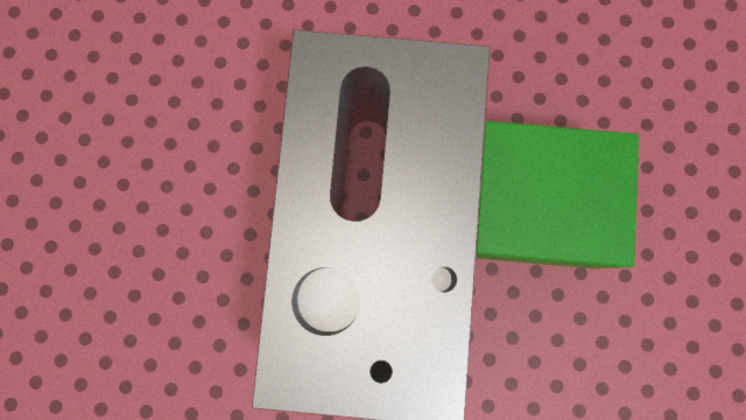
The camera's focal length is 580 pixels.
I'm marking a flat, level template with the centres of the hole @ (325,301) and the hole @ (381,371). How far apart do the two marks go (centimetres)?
3.2 cm

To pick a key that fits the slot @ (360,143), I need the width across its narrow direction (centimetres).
1.9 cm

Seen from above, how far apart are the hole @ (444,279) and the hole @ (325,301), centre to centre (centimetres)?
4.3 cm

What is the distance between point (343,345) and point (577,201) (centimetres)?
11.5 cm

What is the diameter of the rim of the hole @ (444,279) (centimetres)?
0.9 cm

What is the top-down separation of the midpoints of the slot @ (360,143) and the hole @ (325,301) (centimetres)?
5.9 cm

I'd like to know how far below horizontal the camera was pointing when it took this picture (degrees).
84 degrees

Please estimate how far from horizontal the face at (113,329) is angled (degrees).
0 degrees

